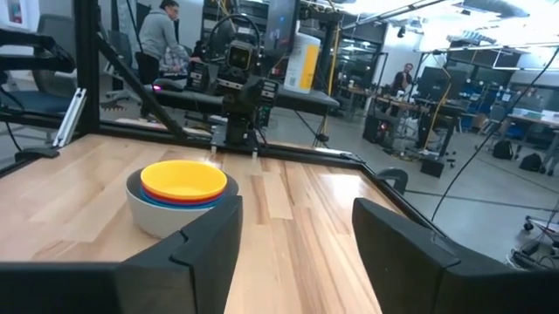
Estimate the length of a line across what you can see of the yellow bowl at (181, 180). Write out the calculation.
Real span ~ 11.4 cm
Edge pixels: (141, 180), (226, 180)
Apparent span = 226 - 141 = 85 px
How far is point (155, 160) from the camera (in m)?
0.616
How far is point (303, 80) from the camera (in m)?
1.121
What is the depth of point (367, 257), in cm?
9.3
